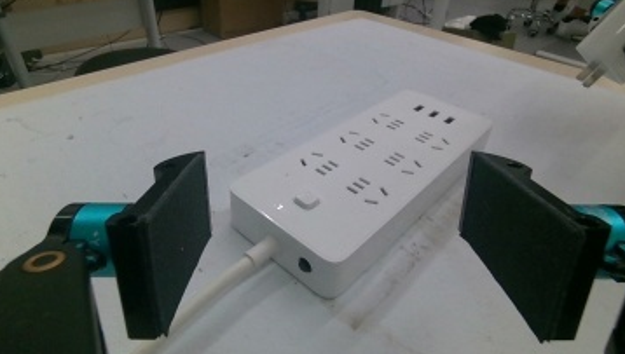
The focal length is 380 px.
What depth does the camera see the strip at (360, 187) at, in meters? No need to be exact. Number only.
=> 0.23
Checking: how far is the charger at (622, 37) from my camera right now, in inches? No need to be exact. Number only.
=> 11
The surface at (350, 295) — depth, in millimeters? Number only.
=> 207
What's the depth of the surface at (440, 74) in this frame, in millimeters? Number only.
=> 475
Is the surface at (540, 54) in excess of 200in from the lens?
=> no
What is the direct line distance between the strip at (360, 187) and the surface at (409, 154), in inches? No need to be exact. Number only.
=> 2
